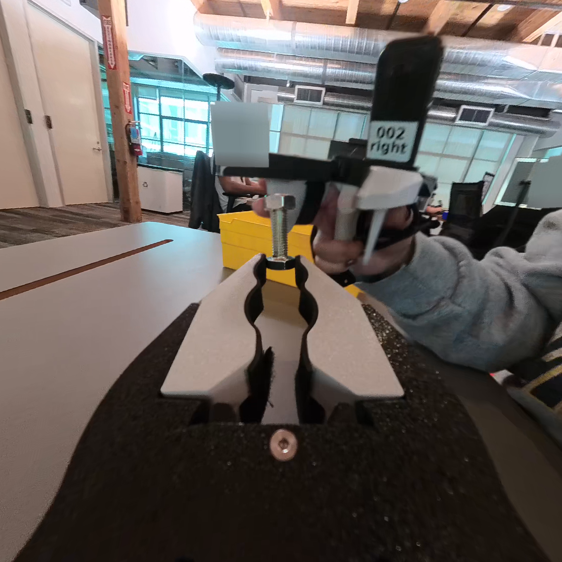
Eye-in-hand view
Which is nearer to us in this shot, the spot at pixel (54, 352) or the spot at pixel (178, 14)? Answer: The spot at pixel (54, 352) is nearer.
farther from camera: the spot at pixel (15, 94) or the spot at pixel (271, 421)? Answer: That's the spot at pixel (15, 94).
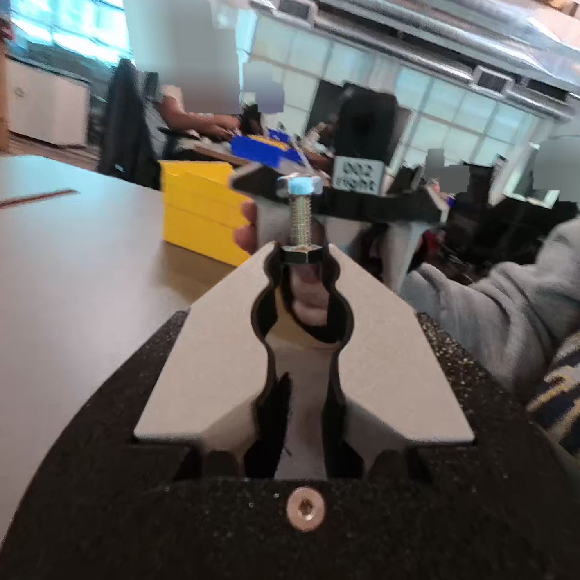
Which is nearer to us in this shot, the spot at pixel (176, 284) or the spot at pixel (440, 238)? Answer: The spot at pixel (176, 284) is nearer.
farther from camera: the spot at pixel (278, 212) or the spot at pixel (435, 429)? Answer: That's the spot at pixel (278, 212).
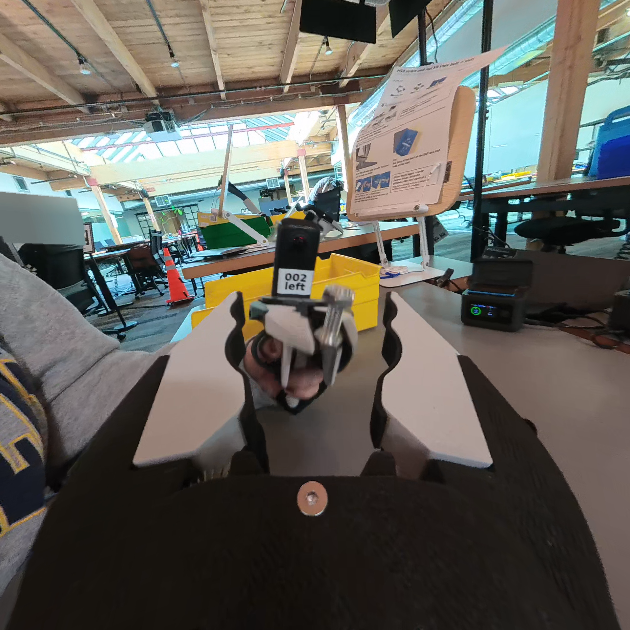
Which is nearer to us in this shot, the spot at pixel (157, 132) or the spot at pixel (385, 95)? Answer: The spot at pixel (385, 95) is nearer.
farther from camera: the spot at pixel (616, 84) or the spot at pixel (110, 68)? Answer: That's the spot at pixel (110, 68).
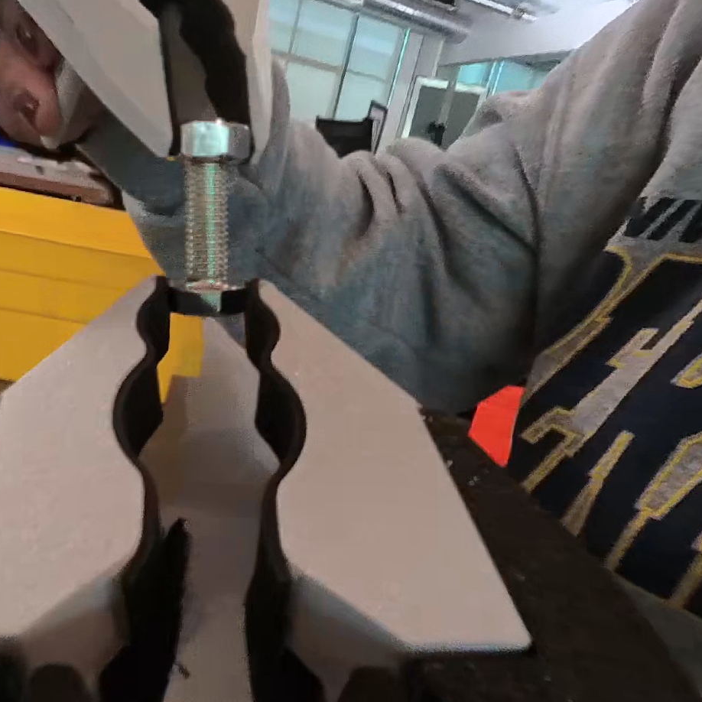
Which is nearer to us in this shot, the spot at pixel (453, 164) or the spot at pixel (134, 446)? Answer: The spot at pixel (134, 446) is nearer.
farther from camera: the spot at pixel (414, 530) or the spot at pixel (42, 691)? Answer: That's the spot at pixel (414, 530).
